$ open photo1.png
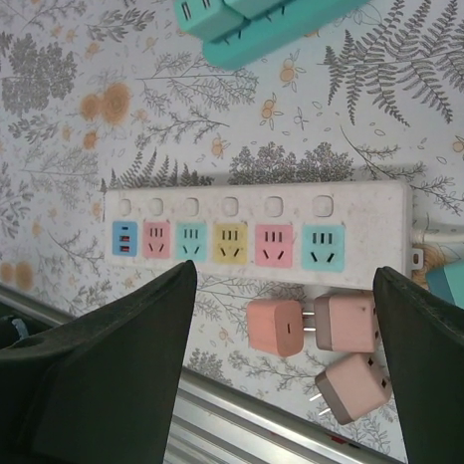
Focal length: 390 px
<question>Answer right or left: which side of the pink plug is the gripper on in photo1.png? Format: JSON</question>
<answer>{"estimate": "left"}</answer>
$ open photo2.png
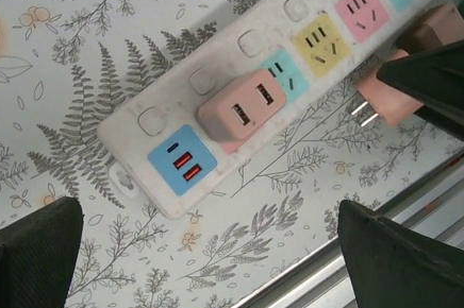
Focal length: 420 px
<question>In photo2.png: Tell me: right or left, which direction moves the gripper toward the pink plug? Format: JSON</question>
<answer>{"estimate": "right"}</answer>
